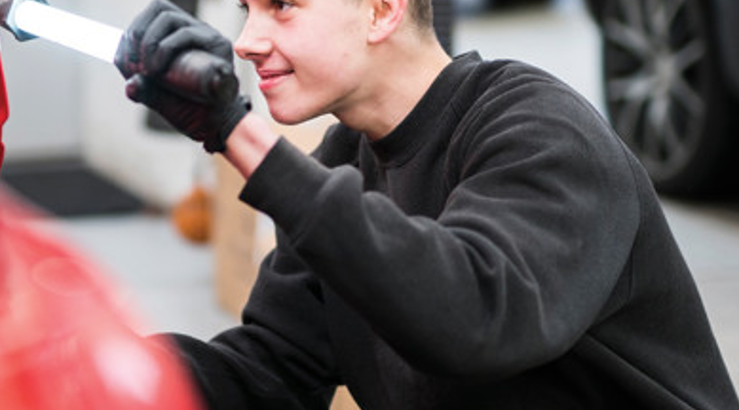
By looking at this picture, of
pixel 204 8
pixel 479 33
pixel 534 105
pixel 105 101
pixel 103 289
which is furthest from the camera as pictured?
pixel 479 33

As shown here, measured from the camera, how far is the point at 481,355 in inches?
72.8

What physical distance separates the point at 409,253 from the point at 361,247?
0.05m

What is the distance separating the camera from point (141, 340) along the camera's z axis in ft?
5.18

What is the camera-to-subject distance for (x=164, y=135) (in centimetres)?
547

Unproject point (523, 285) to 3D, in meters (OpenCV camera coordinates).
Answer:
(0.15, 0.08, 1.87)

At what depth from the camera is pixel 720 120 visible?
540 cm

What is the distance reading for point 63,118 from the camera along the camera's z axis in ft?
20.4

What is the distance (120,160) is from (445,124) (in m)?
3.84

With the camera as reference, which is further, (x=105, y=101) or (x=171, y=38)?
(x=105, y=101)

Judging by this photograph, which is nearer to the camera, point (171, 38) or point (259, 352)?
point (171, 38)

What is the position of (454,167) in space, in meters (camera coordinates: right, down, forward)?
(0.09, -0.04, 2.11)

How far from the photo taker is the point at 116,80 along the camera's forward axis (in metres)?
5.67

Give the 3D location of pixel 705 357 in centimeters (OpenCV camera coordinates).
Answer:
(37, 17, 217)

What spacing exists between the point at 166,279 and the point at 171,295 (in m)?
0.15

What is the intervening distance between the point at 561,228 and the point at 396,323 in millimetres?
216

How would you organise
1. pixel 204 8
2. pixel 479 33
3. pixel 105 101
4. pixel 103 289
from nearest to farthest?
pixel 103 289, pixel 204 8, pixel 105 101, pixel 479 33

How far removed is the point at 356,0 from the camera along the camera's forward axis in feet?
6.94

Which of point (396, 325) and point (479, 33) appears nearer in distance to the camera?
point (396, 325)

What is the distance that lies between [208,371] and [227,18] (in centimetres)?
274

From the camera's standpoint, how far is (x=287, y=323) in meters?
2.32

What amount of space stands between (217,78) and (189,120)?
89mm

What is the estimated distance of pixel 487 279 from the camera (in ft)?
6.08
